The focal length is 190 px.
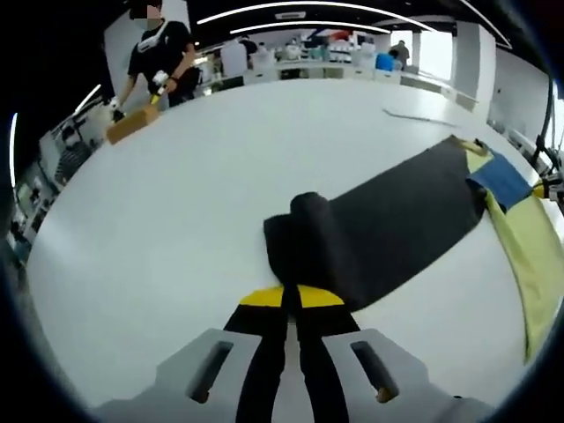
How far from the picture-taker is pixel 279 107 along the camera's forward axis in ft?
1.398

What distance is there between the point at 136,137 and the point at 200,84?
0.629m

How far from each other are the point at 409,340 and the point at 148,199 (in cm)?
34.3

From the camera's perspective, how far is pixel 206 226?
177 mm

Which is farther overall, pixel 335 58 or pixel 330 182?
pixel 335 58

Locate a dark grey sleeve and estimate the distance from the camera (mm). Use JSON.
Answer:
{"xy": [388, 233], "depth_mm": 146}

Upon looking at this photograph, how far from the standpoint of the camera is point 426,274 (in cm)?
11.8

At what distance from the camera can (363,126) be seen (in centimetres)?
31.1

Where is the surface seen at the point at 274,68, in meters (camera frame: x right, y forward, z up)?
(-0.176, 1.690, 1.569)

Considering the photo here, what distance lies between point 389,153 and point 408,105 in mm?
393

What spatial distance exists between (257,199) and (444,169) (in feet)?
0.875

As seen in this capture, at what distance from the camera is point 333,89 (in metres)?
0.564

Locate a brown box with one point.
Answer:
(132,126)

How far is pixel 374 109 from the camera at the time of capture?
0.389 metres

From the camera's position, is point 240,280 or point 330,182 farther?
point 330,182

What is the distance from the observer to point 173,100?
2.712 ft

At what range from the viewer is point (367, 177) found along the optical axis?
207 mm

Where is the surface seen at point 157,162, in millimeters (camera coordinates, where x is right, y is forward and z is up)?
(-272, 306, 92)

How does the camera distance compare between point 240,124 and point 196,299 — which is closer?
point 196,299
